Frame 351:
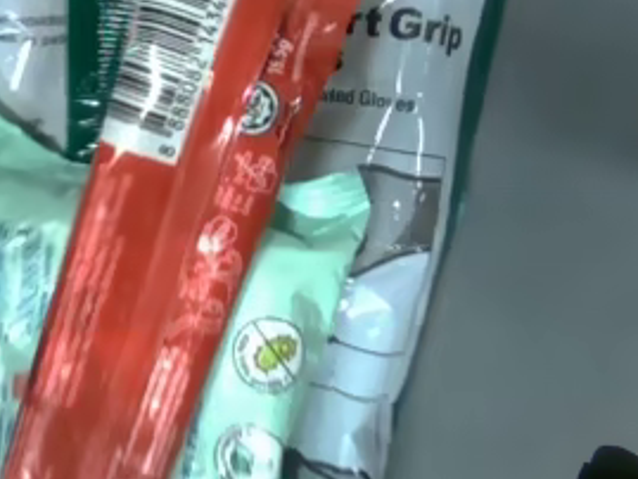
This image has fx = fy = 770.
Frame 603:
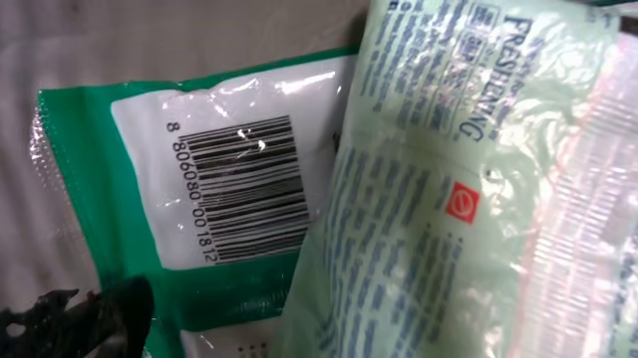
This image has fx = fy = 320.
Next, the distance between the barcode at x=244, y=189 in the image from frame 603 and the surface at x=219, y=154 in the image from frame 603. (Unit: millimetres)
16 mm.
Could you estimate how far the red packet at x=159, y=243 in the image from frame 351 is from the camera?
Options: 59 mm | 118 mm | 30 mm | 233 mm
118 mm
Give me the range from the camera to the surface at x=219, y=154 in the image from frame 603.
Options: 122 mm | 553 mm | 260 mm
122 mm
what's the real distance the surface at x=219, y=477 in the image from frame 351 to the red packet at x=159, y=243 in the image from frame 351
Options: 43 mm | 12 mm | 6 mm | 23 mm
43 mm
